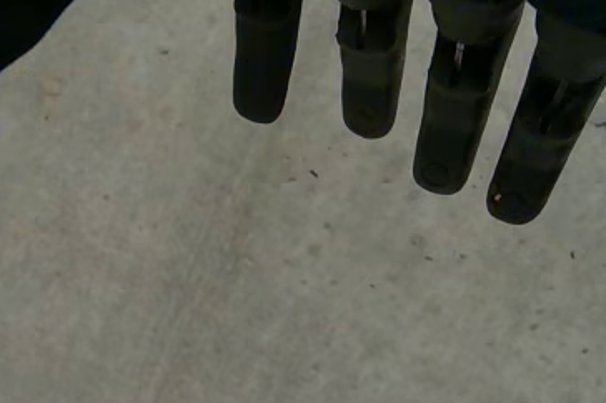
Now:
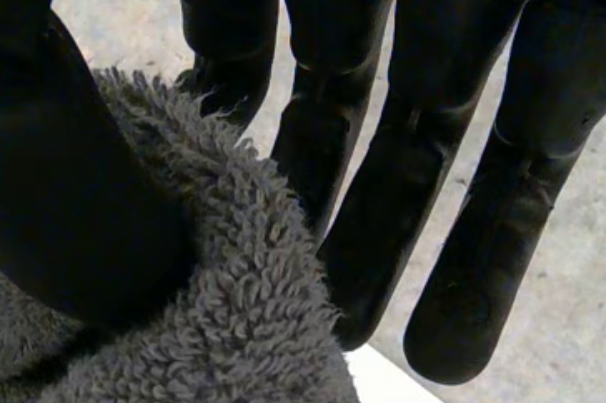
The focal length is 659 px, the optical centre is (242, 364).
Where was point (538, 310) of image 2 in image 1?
out of view
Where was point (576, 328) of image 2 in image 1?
out of view
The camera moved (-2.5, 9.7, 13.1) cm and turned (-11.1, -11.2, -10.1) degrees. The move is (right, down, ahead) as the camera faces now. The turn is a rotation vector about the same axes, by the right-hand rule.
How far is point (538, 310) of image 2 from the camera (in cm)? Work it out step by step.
Match in image 1: out of view, so can't triangulate
Depth ≈ 55.3 cm
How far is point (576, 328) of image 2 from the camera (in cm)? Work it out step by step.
Match in image 1: out of view, so can't triangulate
Depth ≈ 54.1 cm
